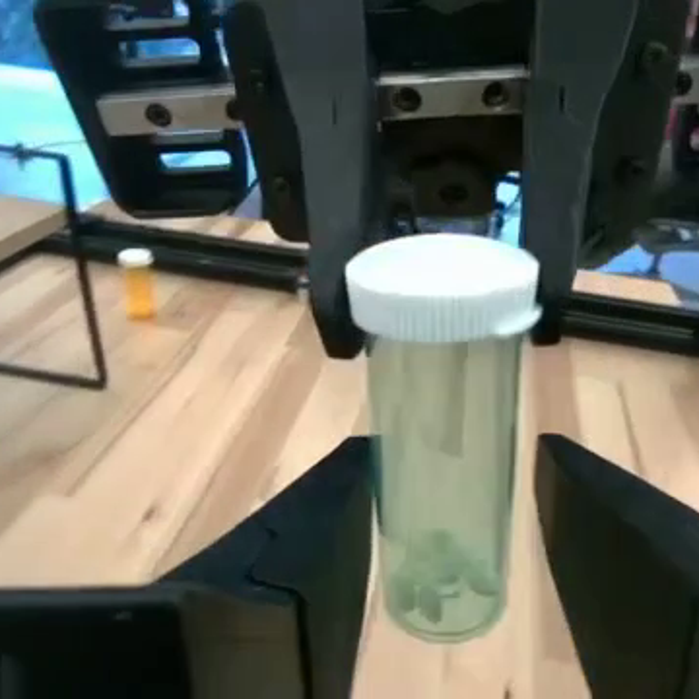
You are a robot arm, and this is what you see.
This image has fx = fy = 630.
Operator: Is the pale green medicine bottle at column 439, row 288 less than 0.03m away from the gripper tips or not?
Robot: no
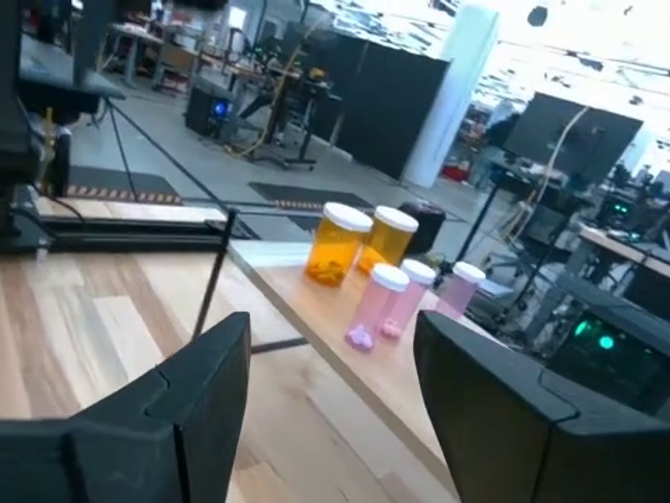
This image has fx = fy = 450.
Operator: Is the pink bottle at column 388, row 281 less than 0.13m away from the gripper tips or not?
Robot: no
